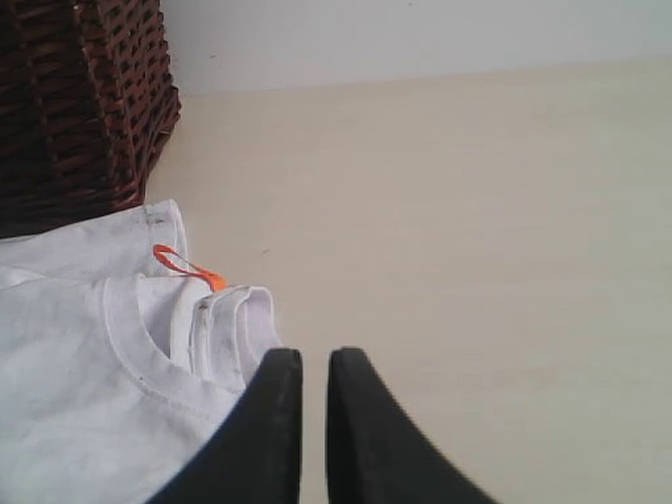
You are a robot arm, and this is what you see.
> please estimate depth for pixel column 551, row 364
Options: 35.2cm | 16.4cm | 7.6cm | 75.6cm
35.2cm
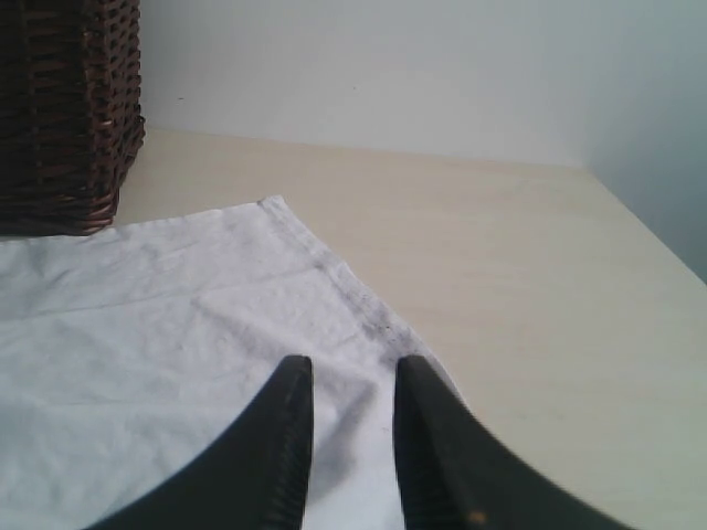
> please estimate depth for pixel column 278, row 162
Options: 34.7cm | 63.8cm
63.8cm
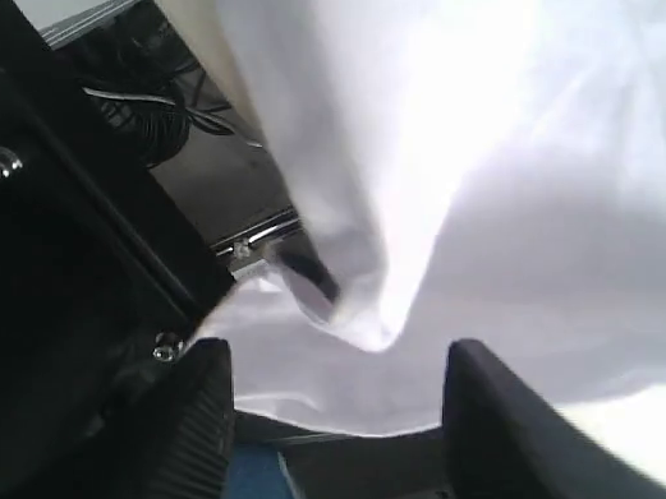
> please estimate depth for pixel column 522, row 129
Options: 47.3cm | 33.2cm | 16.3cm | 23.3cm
16.3cm
